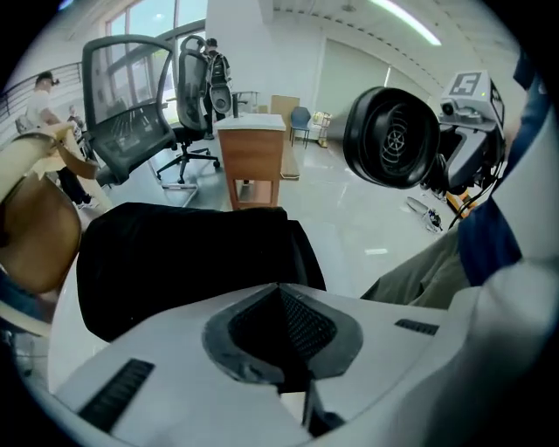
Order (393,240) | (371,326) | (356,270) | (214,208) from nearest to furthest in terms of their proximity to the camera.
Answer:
1. (371,326)
2. (214,208)
3. (356,270)
4. (393,240)

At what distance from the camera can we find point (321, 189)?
1718mm

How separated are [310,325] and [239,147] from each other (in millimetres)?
894

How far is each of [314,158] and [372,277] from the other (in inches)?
86.80

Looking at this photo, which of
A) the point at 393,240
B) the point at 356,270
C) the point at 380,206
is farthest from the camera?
the point at 380,206

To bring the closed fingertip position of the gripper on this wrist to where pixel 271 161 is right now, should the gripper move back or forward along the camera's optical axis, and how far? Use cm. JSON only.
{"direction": "forward", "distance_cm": 71.9}

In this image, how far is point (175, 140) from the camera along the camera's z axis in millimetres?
634

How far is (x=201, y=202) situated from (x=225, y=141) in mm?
452

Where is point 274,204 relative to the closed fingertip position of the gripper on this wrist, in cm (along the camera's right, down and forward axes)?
(-3.2, -18.7, 100.3)

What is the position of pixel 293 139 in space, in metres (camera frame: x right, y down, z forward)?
(0.401, -1.984, 2.906)

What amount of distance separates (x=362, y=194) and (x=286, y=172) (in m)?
1.18

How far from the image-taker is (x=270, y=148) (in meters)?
0.76

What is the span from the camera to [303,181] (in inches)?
70.64

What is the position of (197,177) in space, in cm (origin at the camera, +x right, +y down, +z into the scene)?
(-74.5, -40.2, 109.6)

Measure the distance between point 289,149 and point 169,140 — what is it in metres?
2.14

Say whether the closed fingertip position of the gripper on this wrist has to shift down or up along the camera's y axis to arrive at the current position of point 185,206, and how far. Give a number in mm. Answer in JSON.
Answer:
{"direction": "up", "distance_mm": 150}

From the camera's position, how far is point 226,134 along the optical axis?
0.67m

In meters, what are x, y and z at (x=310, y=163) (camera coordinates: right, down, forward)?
(0.582, -1.002, 2.181)

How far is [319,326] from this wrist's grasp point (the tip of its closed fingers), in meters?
0.05

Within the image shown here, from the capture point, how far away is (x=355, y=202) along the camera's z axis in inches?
63.59

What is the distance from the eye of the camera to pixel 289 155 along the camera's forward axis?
2110 millimetres

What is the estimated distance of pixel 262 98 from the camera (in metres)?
2.27

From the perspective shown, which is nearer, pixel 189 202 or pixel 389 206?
pixel 189 202

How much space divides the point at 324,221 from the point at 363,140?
53.74 inches

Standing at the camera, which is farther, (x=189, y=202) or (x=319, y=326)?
(x=189, y=202)

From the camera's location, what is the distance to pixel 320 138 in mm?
2885

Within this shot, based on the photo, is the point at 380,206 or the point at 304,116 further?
the point at 304,116
